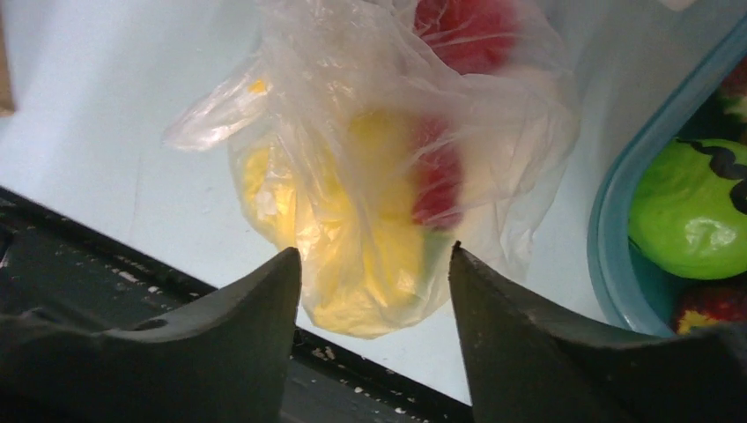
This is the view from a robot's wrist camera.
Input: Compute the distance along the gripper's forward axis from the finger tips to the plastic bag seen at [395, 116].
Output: 1.9 inches
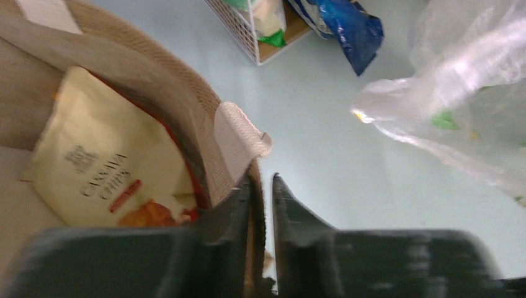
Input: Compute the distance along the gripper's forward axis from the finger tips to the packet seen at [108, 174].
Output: 3.1 inches
